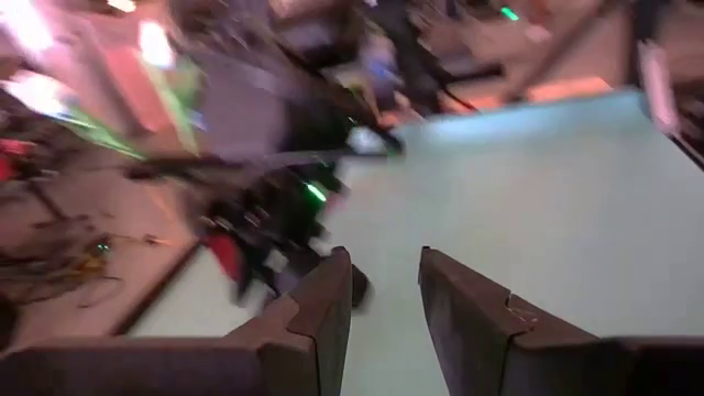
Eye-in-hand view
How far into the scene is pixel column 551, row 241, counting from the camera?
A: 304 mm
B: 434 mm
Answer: B: 434 mm
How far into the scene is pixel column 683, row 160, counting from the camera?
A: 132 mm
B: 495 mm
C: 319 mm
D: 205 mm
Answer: B: 495 mm
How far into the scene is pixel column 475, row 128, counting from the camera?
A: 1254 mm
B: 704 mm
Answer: B: 704 mm
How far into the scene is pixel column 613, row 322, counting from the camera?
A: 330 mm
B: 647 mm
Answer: A: 330 mm
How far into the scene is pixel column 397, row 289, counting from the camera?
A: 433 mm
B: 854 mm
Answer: A: 433 mm
